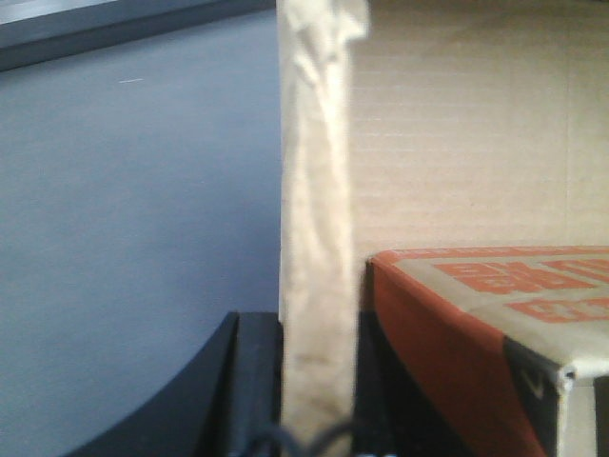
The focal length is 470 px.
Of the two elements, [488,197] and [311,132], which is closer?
[311,132]

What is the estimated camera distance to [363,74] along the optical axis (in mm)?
247

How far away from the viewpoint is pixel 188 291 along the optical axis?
0.515 meters

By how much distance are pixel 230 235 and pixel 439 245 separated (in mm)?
353

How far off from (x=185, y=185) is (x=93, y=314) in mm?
210

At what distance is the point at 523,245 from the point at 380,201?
0.089 m

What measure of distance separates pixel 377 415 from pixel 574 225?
25.0 cm

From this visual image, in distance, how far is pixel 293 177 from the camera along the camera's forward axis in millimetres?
86

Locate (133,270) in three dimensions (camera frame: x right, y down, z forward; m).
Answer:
(-0.177, 0.069, 0.524)

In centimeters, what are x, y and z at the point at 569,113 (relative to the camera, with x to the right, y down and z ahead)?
(16.1, -5.5, 27.7)

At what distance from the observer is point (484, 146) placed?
10.46 inches

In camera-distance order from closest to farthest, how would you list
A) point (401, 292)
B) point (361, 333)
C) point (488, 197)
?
point (361, 333) → point (401, 292) → point (488, 197)

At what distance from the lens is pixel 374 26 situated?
249 mm

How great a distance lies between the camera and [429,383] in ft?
0.498

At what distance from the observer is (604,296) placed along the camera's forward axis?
0.485ft

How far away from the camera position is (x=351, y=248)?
0.083 metres

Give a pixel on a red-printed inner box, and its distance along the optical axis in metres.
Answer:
[476,325], 0.124 metres

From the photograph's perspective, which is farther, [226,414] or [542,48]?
[542,48]
